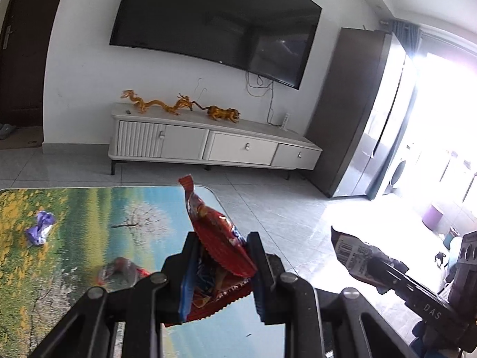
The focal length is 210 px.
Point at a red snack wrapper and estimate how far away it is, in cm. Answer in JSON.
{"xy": [218, 233], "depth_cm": 9.6}
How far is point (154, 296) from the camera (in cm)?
6.7
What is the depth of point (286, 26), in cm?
133.2
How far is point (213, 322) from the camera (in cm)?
25.7
